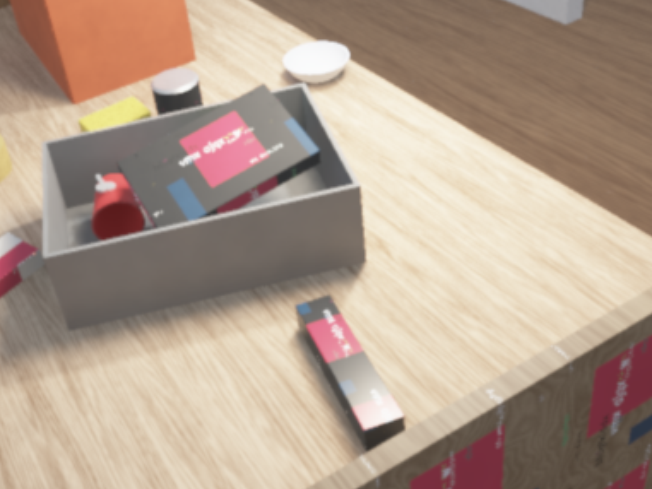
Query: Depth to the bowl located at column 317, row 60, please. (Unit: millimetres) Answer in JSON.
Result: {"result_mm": 1520}
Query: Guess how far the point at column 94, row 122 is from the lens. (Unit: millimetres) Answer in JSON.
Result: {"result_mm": 1372}
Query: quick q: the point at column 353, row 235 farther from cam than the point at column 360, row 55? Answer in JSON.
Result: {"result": false}
